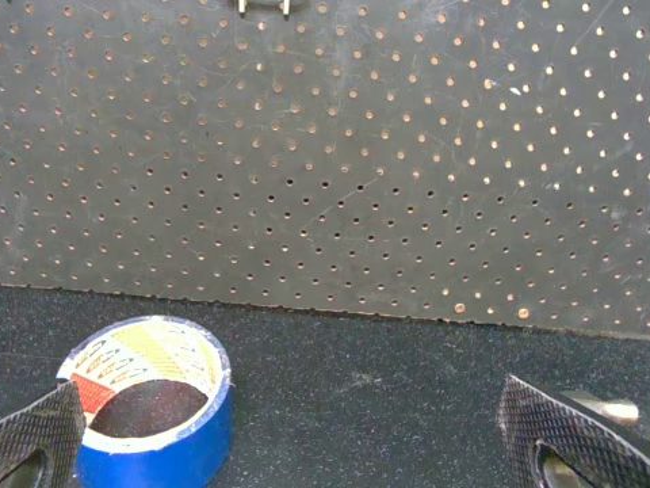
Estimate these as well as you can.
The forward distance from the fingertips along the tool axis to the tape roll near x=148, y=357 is 5.4in.
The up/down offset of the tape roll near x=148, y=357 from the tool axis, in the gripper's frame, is 4.7in down.
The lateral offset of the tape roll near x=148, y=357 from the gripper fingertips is 3.6in left.
